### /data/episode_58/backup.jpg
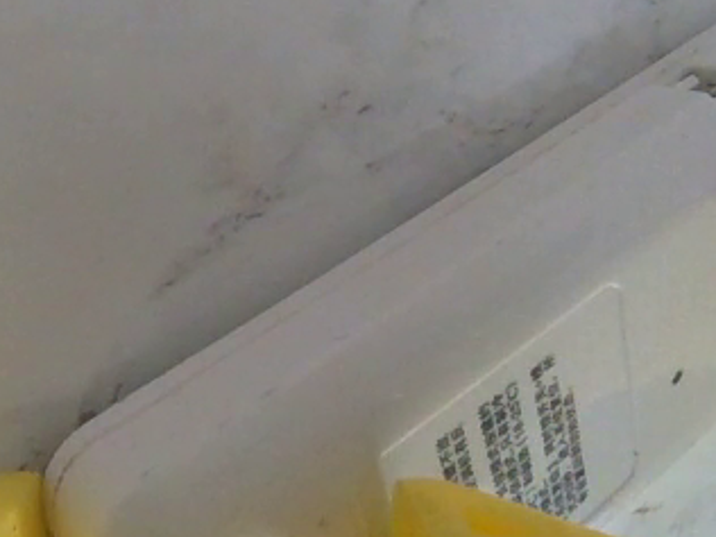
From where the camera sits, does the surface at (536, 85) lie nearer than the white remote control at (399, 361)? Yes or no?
No.

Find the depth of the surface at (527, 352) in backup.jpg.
10.1 cm.

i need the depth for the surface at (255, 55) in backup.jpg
9.3 cm.

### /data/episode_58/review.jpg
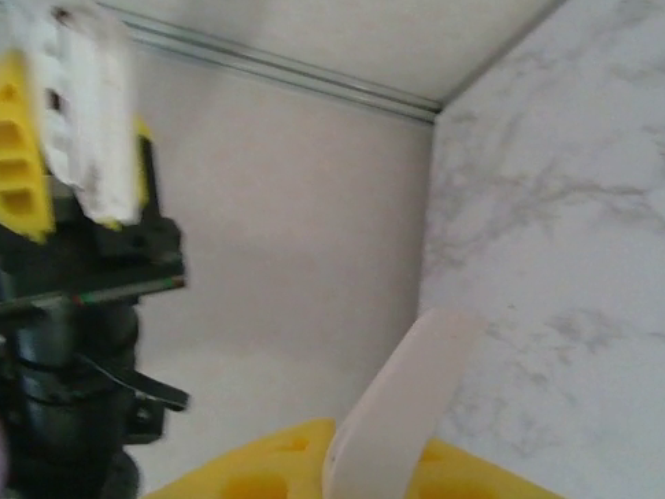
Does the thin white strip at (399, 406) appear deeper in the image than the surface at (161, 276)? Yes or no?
No.

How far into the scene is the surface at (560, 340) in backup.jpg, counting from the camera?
10.4 cm.

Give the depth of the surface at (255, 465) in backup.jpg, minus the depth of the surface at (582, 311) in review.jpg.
-35.9 cm.

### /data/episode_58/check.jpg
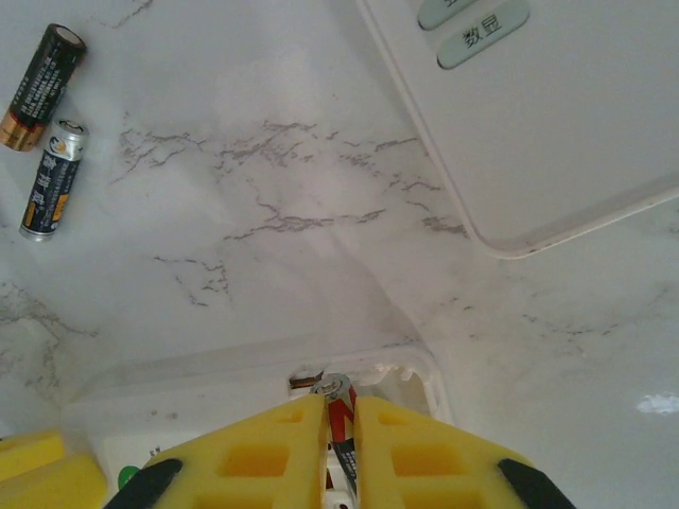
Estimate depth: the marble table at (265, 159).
11.0 cm.

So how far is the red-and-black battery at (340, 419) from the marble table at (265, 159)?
6.7 cm.

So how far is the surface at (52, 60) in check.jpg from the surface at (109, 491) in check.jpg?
13.1 cm.

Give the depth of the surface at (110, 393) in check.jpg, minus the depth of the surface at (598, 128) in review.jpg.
-32.4 cm.

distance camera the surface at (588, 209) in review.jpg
45.7 cm.

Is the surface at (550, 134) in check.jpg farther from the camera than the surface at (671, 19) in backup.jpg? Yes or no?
No.

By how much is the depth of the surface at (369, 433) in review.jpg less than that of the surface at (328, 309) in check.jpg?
4.6 cm.

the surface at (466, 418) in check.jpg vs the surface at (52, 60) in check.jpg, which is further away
The surface at (52, 60) in check.jpg.

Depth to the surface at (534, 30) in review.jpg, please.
59.4 cm.

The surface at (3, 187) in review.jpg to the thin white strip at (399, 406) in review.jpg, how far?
18.4 cm.

